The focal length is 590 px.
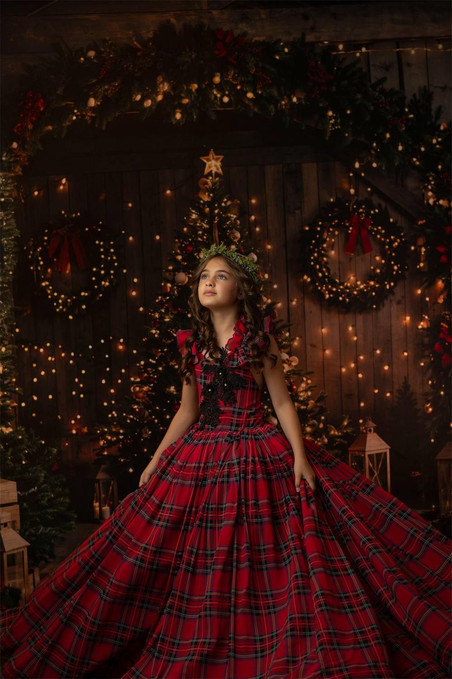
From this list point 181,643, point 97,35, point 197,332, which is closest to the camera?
point 181,643

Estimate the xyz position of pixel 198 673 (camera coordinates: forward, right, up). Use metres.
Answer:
(1.99, -0.09, -1.12)

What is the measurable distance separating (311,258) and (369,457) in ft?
5.22

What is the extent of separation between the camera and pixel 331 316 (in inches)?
190

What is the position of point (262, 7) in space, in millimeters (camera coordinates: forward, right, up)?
(4305, 268, 2415)

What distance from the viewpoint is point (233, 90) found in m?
4.20

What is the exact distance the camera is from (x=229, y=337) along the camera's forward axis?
8.84ft

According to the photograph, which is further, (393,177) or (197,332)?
(393,177)

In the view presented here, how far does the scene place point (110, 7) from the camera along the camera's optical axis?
4.25 m

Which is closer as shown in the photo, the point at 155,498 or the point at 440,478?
the point at 155,498

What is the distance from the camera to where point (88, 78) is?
13.4 ft

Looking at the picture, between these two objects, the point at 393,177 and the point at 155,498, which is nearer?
the point at 155,498

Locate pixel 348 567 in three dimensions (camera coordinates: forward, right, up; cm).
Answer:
(212, 44, -82)

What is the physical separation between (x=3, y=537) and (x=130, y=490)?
1.38 metres

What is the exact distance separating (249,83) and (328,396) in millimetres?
2464

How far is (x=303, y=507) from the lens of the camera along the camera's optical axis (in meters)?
2.26

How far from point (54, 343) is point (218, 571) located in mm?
3072

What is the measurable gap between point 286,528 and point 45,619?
1.01 metres

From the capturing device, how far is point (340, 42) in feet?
14.4

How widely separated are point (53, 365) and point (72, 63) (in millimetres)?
2235

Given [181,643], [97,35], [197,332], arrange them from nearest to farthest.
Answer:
1. [181,643]
2. [197,332]
3. [97,35]

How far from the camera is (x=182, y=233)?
4.08m

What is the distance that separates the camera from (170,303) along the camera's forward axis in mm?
4039
